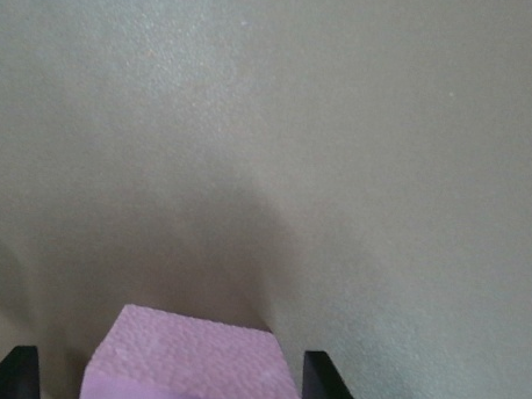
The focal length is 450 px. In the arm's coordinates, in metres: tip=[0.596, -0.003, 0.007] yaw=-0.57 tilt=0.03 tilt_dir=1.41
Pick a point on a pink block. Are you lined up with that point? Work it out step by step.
Pink block: pixel (191, 389)
Going straight down, the gripper lands at: (171, 373)
Error right in the image ≈ 0.008 m
Error up in the image ≈ 0.015 m (measured in the arm's xy plane; from this camera angle, the point appears below the landing spot)
Image right, in the arm's axes = (cos(yaw), sin(yaw)) = (cos(-0.57), sin(-0.57)) = (0.842, -0.540)
Image up, in the arm's axes = (-sin(yaw), cos(yaw)) = (0.540, 0.842)
Move = error right * image right + error up * image up = 0.008 * (0.842, -0.540) + 0.015 * (0.540, 0.842) = (0.015, 0.008) m
Goal = tip + move = (0.596, -0.003) + (0.015, 0.008) = (0.611, 0.005) m
Distance to move = sqrt(0.015^2 + 0.008^2) = 0.017 m
Lined up (within 0.02 m)? 0.017 < 0.02, so yes
